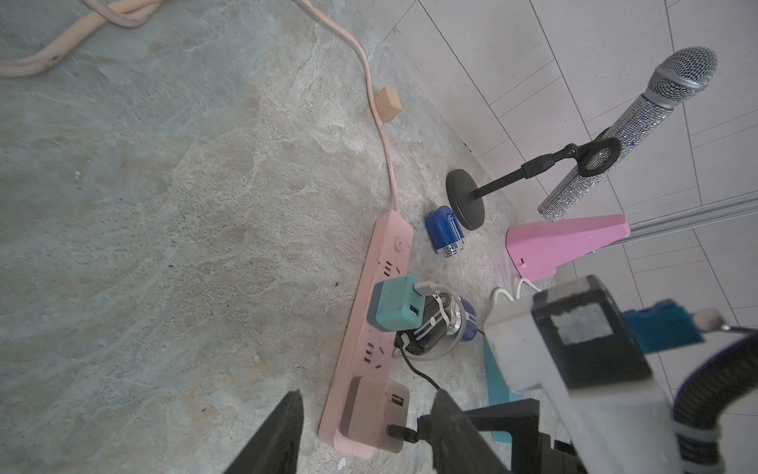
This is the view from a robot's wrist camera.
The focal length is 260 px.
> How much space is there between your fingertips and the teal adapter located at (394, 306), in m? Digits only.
0.155
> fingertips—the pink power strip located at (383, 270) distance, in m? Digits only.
0.195
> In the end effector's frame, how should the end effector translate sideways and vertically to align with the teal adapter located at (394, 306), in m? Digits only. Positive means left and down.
(-0.025, 0.069)
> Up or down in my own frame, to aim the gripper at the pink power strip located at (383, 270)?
down
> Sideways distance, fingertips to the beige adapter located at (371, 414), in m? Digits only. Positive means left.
-0.003
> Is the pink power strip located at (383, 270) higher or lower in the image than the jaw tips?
Higher.
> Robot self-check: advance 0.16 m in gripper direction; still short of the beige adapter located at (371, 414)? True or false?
False.
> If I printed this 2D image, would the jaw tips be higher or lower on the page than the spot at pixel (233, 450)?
Higher.
